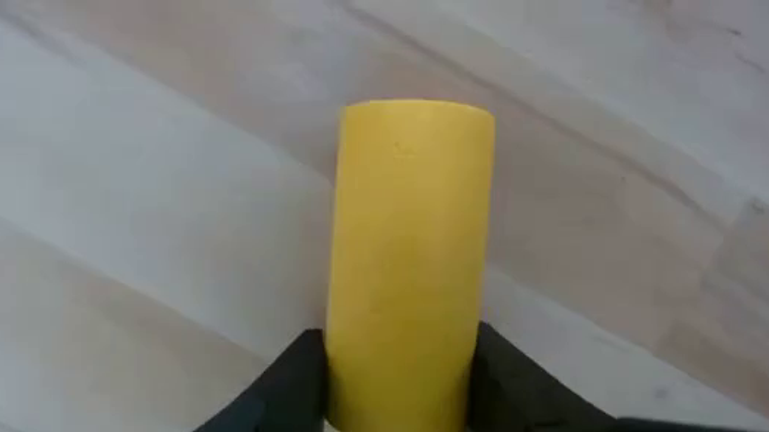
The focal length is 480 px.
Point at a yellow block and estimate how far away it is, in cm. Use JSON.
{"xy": [416, 145], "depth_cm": 7.8}
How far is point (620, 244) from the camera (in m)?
0.107
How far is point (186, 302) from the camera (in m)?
0.108
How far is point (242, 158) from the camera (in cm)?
10.4
